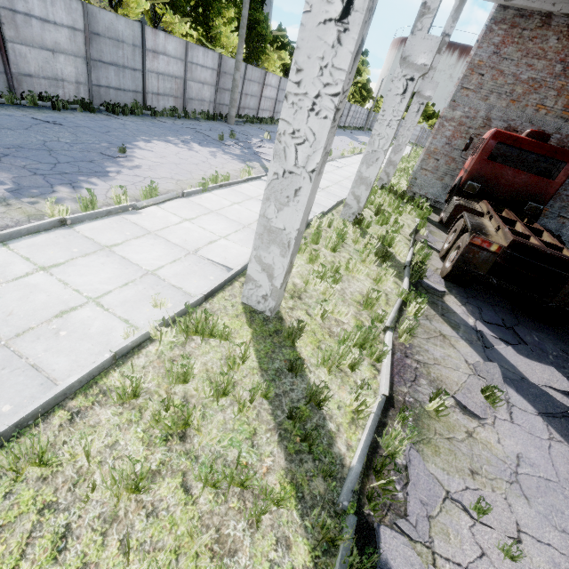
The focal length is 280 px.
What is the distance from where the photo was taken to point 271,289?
4.34 meters

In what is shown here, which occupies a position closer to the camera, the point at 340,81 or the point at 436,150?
the point at 340,81

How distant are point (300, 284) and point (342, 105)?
3169mm

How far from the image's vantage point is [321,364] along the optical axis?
396cm

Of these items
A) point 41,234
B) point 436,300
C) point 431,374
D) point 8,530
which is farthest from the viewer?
point 436,300

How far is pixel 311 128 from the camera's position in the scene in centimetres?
314

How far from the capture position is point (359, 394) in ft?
11.5

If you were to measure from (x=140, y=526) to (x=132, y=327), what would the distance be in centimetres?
219

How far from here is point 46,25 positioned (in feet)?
34.8

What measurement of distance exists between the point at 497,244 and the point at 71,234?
8.52 meters

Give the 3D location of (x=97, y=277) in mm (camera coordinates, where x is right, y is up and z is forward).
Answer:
(-2834, 101, 4309)

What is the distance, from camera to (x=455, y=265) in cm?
672

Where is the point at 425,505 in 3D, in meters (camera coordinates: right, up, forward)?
(1.41, -2.21, 2.85)

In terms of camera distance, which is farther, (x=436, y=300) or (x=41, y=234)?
(x=436, y=300)

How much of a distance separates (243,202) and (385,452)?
7.19m

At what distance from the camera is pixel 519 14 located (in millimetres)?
11047

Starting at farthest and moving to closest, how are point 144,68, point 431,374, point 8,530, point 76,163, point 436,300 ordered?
point 144,68
point 76,163
point 436,300
point 431,374
point 8,530

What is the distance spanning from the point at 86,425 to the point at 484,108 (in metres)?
17.2

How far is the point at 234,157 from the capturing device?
12.5 metres

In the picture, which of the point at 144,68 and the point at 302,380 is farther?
the point at 144,68

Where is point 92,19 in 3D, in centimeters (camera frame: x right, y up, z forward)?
(-800, 1108, 1188)

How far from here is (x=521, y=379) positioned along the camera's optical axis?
4.94 metres

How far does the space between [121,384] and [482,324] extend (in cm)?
669
